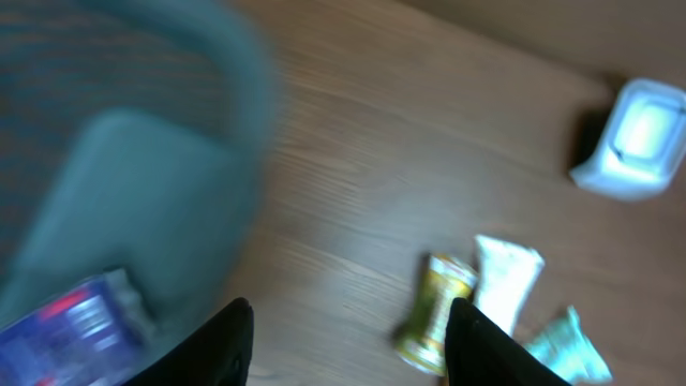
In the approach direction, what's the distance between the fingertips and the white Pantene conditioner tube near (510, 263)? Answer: Only counting the approach direction, the white Pantene conditioner tube near (510, 263) is forward of the fingertip plane by 28.7 cm.
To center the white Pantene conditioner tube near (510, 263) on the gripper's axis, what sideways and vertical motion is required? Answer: To center the white Pantene conditioner tube near (510, 263) on the tool axis, the gripper moves 21.2 cm right and 20.2 cm down.
